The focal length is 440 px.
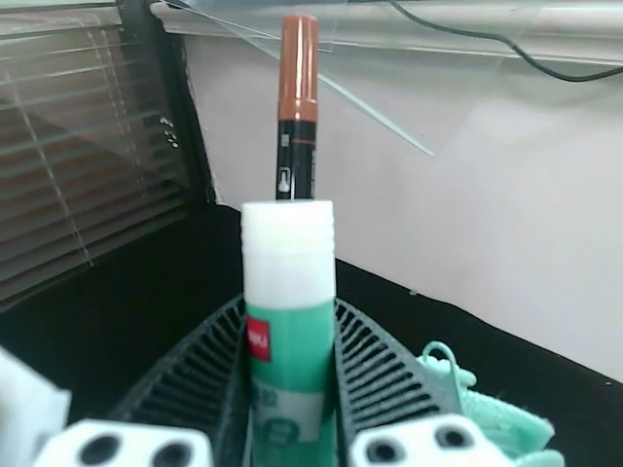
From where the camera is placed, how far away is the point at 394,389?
0.294 ft

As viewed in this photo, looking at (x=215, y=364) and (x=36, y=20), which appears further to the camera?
(x=36, y=20)

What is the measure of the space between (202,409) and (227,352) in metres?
0.02

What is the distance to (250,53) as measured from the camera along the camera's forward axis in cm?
66.2

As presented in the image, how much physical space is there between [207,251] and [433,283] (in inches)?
14.13

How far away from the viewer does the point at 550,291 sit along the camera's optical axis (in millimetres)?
481

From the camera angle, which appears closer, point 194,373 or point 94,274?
point 194,373

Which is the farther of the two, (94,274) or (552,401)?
(94,274)

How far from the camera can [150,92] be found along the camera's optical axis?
723mm

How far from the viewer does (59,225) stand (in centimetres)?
66.2

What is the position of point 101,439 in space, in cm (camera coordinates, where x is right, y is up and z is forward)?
(-3.7, -3.4, 7.3)

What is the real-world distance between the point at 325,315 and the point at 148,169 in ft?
2.38

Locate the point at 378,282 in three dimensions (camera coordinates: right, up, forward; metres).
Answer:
(0.078, -0.070, 0.632)

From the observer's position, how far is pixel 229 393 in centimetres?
8.9

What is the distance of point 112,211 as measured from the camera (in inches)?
28.28

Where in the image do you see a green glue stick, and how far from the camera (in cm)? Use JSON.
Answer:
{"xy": [288, 292], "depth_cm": 9.9}

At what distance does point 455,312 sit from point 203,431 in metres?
0.53

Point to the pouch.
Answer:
(487,423)

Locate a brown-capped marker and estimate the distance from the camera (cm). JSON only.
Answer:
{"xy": [297, 107], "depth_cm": 10.5}

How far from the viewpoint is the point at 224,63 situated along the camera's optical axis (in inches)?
27.70
